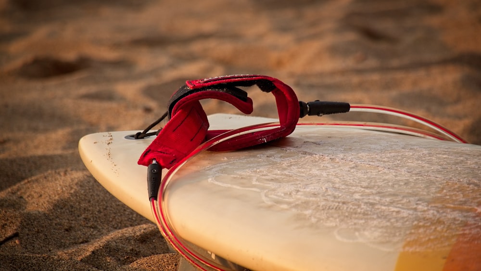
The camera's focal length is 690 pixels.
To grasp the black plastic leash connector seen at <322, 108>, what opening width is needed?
1.6 cm
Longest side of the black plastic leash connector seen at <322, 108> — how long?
5.8 cm
